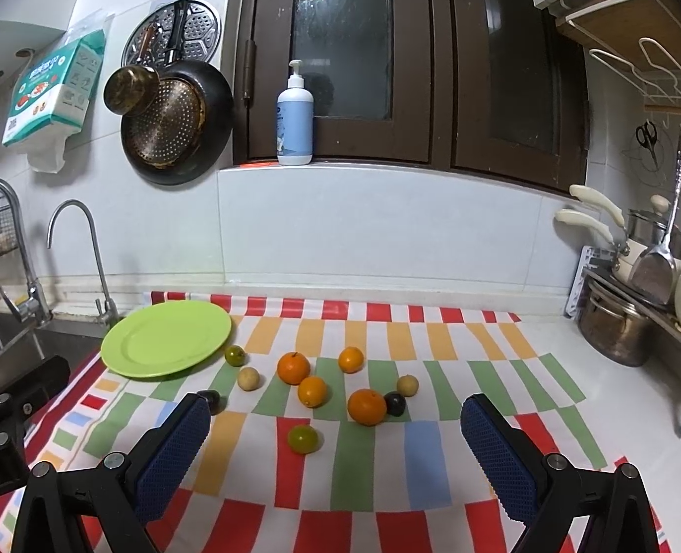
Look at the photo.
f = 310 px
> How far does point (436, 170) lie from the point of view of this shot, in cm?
53.1 centimetres
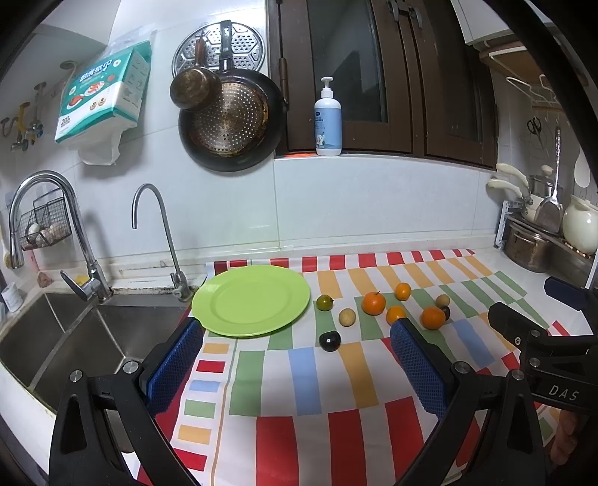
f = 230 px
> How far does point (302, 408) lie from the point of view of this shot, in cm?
21.9 centimetres
